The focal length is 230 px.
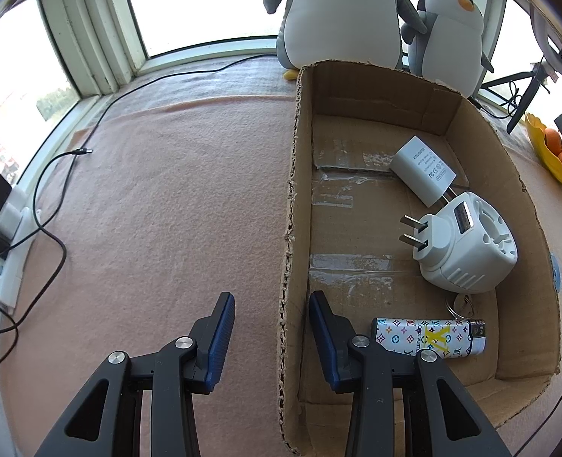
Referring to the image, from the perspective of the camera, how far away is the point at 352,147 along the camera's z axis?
0.19m

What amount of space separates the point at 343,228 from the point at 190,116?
0.679 feet

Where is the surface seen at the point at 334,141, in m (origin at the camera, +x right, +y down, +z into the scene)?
(0.047, -0.076, 0.190)

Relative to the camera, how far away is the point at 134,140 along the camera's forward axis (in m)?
0.22

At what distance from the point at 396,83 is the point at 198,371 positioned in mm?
256

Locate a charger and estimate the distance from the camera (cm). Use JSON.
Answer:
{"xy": [424, 170], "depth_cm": 14.4}

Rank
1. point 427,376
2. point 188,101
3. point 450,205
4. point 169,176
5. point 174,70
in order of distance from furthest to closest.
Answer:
point 174,70 > point 188,101 > point 169,176 > point 450,205 > point 427,376

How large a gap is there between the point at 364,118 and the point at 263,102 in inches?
4.40

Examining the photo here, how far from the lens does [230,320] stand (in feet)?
0.35

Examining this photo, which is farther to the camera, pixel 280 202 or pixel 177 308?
pixel 280 202

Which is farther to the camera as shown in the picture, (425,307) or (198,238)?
(198,238)

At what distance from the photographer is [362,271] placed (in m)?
0.14

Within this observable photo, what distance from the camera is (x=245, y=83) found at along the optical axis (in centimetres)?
27.0

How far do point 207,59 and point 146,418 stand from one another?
0.49 metres

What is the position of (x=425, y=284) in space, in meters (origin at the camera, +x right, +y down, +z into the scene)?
(0.094, 0.035, 0.127)

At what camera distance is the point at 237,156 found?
7.56 inches

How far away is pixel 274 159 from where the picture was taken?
18.9 cm

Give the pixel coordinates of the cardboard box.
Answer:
[522, 228]

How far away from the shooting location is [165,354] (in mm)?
66
